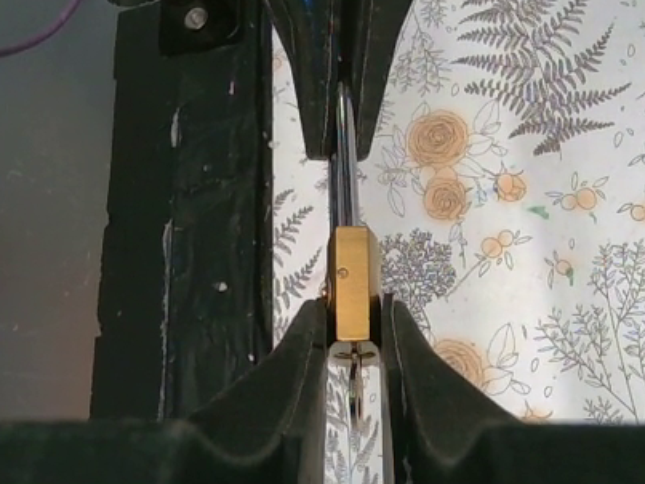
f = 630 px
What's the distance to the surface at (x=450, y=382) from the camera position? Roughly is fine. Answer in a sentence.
The surface at (x=450, y=382) sits about 9cm away.
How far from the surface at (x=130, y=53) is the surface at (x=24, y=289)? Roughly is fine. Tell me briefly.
About 20cm apart.
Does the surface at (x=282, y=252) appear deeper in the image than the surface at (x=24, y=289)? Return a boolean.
false
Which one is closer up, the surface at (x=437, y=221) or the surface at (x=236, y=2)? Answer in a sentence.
The surface at (x=437, y=221) is in front.
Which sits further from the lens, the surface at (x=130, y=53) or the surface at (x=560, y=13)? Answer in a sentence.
The surface at (x=130, y=53) is the more distant one.
